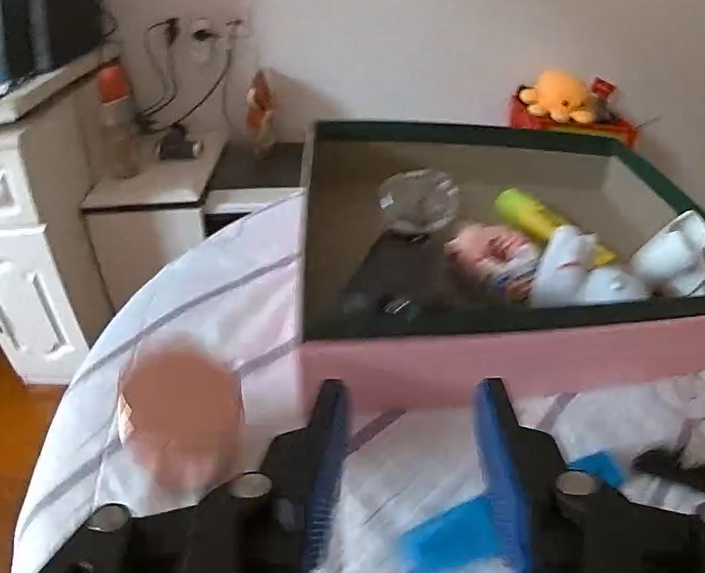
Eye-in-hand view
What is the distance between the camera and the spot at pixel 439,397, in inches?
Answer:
The camera is 8.6 in from the spot at pixel 439,397.
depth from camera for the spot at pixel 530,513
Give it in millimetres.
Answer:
Maybe 69 mm.
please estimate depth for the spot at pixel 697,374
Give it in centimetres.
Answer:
I'd say 22.9 cm.
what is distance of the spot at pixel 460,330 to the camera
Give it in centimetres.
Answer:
About 19.5 cm.
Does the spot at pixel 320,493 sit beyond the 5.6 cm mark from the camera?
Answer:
Yes.
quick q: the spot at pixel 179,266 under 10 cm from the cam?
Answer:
No.
